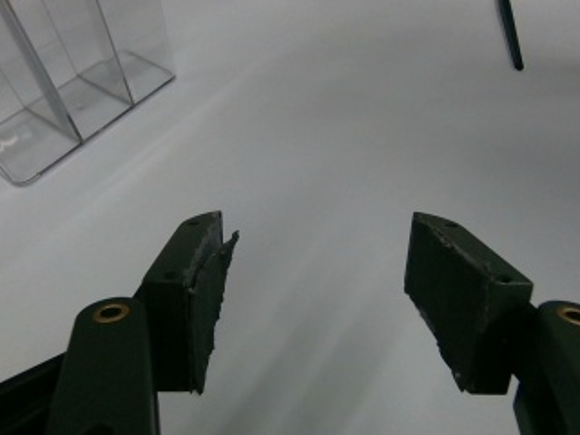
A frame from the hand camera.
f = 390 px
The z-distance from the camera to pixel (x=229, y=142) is 0.244m.
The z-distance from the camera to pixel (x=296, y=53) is 0.299m.
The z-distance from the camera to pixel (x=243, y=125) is 0.253m.
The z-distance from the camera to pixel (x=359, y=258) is 0.202m.
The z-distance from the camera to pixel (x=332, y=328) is 0.180m.
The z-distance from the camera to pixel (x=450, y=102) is 0.274m.
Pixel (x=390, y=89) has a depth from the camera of 0.279m.
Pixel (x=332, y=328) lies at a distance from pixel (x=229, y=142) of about 0.130m.
